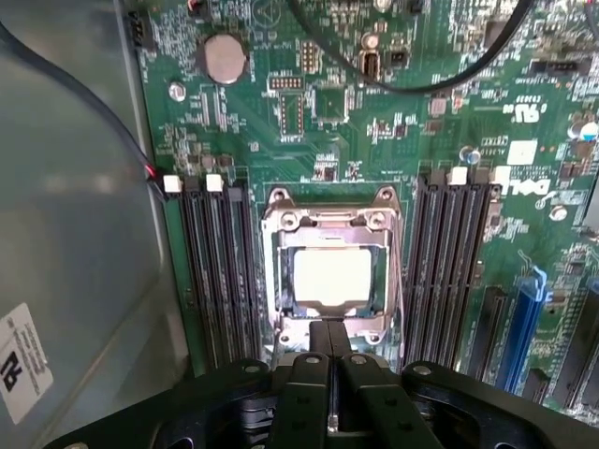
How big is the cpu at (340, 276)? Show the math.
Actual size ≈ 4.3 cm
Endpoints: (293, 276), (371, 276)
Size in the image = 371 - 293 = 78 px
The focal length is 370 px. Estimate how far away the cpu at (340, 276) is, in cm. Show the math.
Distance from the camera = focal length · actual size / size in the image = 370 · 4.3 / 78 = 20.4 cm
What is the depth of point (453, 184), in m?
0.174
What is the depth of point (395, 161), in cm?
18.5
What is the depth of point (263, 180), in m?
0.191
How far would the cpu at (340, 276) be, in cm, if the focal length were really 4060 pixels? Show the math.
Distance from the camera = focal length · actual size / size in the image = 4060 · 4.3 / 78 = 223.8 cm
